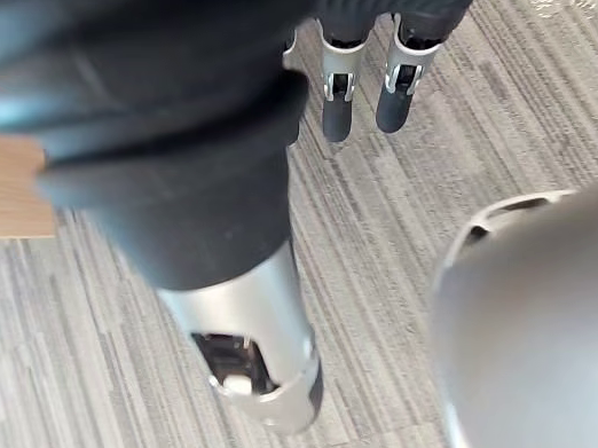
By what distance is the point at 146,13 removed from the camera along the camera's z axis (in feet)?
0.119

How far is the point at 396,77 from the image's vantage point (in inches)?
6.07

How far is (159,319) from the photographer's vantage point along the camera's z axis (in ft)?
2.642

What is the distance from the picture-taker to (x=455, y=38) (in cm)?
53.6

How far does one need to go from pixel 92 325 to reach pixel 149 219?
104.2 cm

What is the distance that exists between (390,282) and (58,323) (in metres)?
0.928

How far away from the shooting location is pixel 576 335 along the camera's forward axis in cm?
8.0

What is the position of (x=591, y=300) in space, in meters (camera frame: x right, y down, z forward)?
(0.066, 0.017, 0.079)

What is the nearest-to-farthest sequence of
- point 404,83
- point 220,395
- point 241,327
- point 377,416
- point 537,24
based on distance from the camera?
point 241,327 < point 404,83 < point 537,24 < point 377,416 < point 220,395

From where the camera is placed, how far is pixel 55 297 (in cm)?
98.0

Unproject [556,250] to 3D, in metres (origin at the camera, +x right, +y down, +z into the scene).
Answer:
(0.065, 0.007, 0.089)

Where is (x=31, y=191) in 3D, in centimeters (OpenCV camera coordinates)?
(-66.9, -8.1, 86.0)

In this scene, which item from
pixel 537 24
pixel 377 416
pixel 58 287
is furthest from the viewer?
pixel 58 287

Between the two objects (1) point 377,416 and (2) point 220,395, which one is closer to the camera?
(1) point 377,416

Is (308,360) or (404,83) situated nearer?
(308,360)

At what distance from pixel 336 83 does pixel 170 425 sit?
0.862 meters

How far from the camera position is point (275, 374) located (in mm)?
67

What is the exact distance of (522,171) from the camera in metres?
0.497

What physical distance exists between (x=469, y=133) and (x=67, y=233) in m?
0.984

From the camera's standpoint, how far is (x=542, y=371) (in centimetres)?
8.6

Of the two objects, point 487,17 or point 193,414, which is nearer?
point 487,17

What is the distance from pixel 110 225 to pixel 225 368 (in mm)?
35

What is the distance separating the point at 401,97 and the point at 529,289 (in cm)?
11.6
